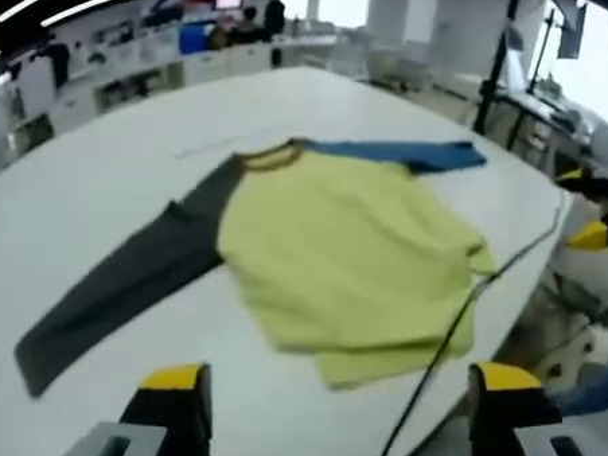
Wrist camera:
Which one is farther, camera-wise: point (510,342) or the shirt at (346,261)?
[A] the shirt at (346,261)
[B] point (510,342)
[B] point (510,342)
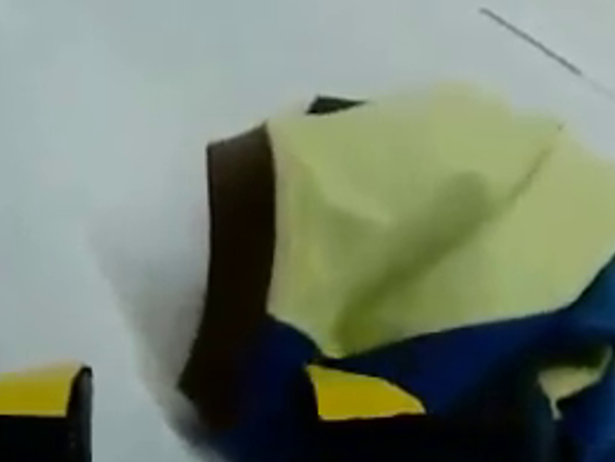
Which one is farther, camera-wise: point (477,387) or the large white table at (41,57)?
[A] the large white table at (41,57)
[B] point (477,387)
[A] the large white table at (41,57)
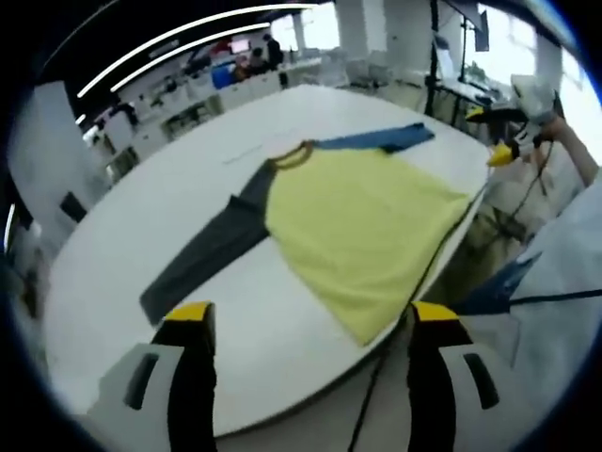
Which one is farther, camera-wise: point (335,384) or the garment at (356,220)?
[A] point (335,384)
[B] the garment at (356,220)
[B] the garment at (356,220)
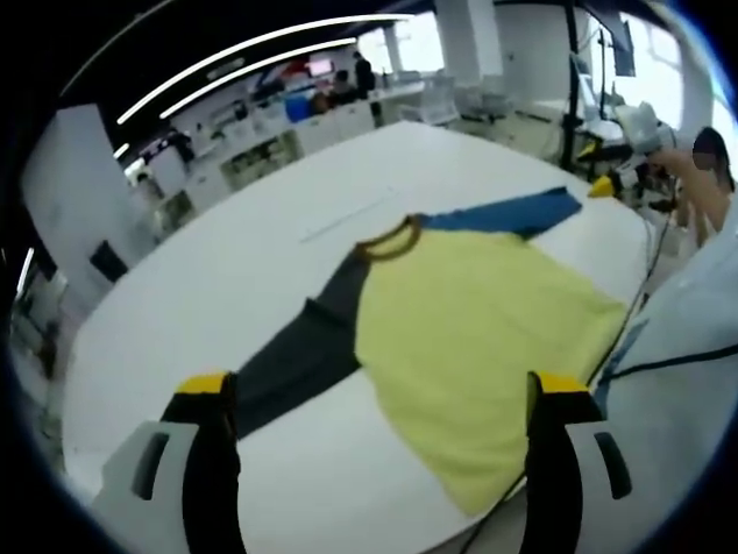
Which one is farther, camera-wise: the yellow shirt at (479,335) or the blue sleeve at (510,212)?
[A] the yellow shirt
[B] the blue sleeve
[B] the blue sleeve
